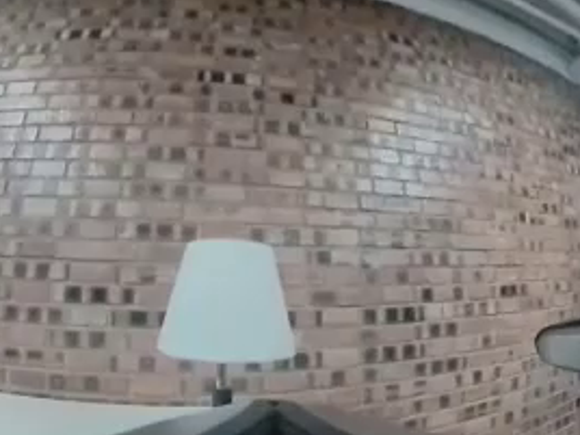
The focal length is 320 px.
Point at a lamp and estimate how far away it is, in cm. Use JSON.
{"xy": [223, 312], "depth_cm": 43.6}
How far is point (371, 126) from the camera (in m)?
1.116
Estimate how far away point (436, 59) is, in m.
1.280
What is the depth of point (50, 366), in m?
0.765
